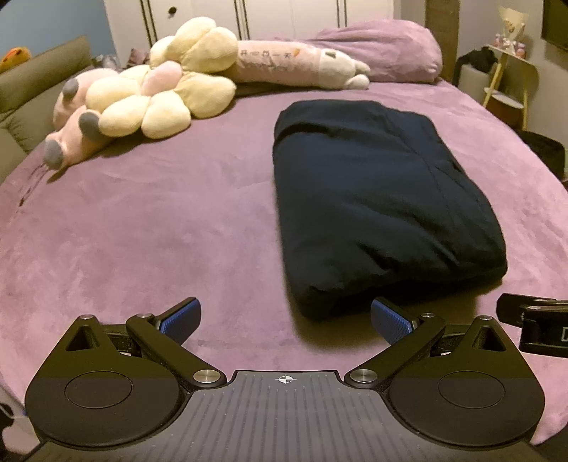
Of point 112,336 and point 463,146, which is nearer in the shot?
point 112,336

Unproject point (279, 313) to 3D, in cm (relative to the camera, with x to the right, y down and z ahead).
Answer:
(-0.6, 8.2, 26.7)

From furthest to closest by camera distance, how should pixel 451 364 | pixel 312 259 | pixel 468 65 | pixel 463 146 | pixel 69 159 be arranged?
pixel 468 65, pixel 69 159, pixel 463 146, pixel 312 259, pixel 451 364

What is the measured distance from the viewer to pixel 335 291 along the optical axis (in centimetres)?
20.3

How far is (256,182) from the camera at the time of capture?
17.36 inches

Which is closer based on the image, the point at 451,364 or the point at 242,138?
the point at 451,364

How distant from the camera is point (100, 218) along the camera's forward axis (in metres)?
0.424

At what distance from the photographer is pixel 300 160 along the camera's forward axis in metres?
0.310

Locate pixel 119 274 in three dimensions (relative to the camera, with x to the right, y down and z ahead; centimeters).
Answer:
(-23.6, 5.7, 32.6)

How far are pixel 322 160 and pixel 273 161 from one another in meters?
0.114

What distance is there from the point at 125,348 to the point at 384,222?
0.196 m

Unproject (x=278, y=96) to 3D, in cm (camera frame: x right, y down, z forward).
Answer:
(-1.8, -41.1, 72.3)

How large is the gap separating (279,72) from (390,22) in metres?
0.519

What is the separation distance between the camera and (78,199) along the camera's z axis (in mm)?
486

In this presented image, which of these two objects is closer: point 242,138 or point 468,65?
point 242,138

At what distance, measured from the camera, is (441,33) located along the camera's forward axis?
2.198 m

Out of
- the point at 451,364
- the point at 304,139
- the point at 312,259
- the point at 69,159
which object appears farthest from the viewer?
the point at 69,159

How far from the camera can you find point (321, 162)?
11.26 inches

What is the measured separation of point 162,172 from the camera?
19.93 inches

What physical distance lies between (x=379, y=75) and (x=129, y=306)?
956 millimetres

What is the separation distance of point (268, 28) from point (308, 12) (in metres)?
0.353

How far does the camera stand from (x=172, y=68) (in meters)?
0.660

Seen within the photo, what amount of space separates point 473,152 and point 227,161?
0.514 meters
